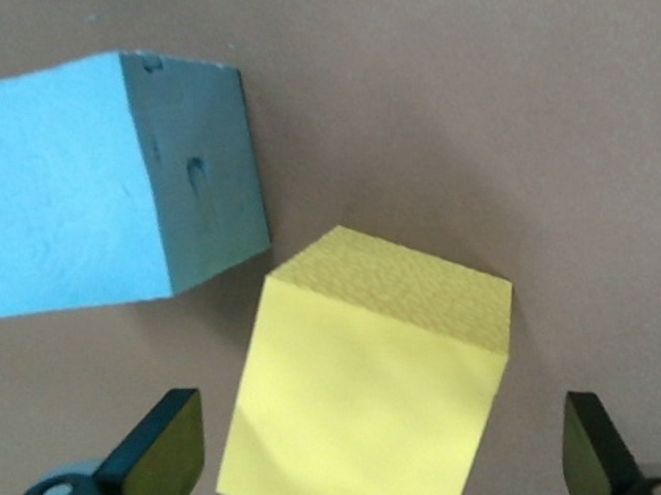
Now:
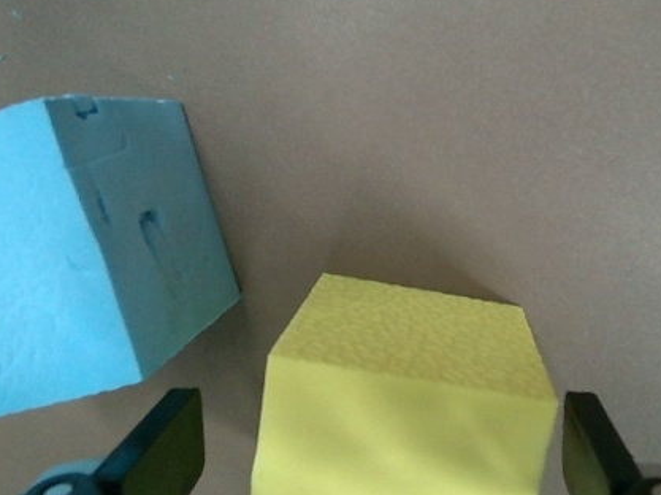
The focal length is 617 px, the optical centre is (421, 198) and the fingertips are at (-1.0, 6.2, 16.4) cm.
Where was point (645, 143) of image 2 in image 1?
[651, 148]
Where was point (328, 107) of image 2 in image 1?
[364, 85]
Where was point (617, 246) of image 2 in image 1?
[615, 241]
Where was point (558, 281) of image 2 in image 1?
[555, 267]
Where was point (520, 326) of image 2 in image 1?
[503, 295]
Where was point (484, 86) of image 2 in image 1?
[505, 79]
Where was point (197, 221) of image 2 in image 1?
[238, 173]
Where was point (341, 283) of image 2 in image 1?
[351, 235]
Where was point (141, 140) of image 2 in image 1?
[197, 97]
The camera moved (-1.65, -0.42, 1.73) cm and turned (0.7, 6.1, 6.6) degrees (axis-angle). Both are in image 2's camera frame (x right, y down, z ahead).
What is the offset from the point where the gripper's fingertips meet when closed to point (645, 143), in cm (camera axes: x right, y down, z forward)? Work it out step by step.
Same point in image 1: (651, 148)
Lens distortion: small
With the camera's turn undone = (651, 148) rotated by (-0.7, -6.1, -6.6) degrees = (572, 136)
Parallax in x = 572 − 645 = -73 px
Pixels from centre = 572 − 421 = 151 px
Depth = (focal length × move right − pixels from centre × move ahead) / parallax = (617 × (-1.65) − 151 × 1.73) / (-73) = (-1018.05 − 261.23) / (-73) = -1279.28 / (-73) = 17.5 cm
Right of the camera = (x − centre x) × depth / focal length = (645 − 421) × 17.5 / 617 = 6.4 cm
Down from the camera = (y − centre y) × depth / focal length = (143 − 198) × 17.5 / 617 = -1.6 cm
Offset = (right, down, depth) − fingertips = (6.4, -1.6, 17.5) − (-1.0, 6.2, 16.4) = (7.4, -7.8, 1.1) cm
If I closed now, would that point be between the fingertips? no
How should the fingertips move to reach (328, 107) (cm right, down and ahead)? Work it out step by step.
Same point in image 1: (364, 85)
Lens distortion: small
With the camera's turn undone = (364, 85) rotated by (-0.7, -6.1, -6.6) degrees = (285, 102)
Parallax in x = 285 − 328 = -43 px
Pixels from centre = 285 − 421 = -136 px
Depth = (focal length × move right − pixels from centre × move ahead) / parallax = (617 × (-1.65) − (-136) × 1.73) / (-43) = (-1018.05 − (-235.28)) / (-43) = -782.77 / (-43) = 18.2 cm
Right of the camera = (x − centre x) × depth / focal length = (328 − 421) × 18.2 / 617 = -2.7 cm
Down from the camera = (y − centre y) × depth / focal length = (107 − 198) × 18.2 / 617 = -2.7 cm
Offset = (right, down, depth) − fingertips = (-2.7, -2.7, 18.2) − (-1.0, 6.2, 16.4) = (-1.7, -8.9, 1.8) cm
If I closed now, would that point be between the fingertips? no
